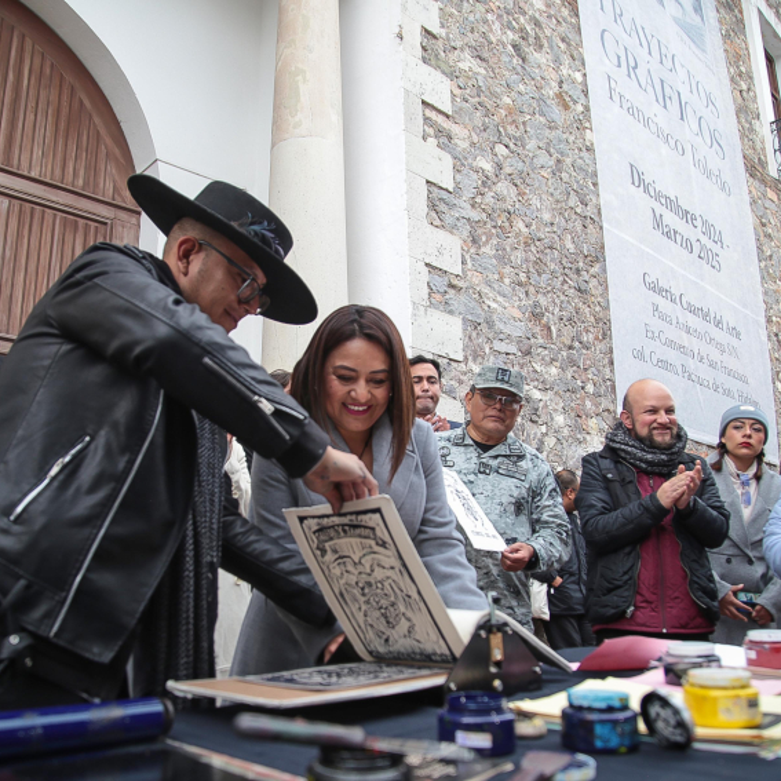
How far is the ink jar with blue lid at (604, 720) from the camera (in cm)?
85.1
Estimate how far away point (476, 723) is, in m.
0.816
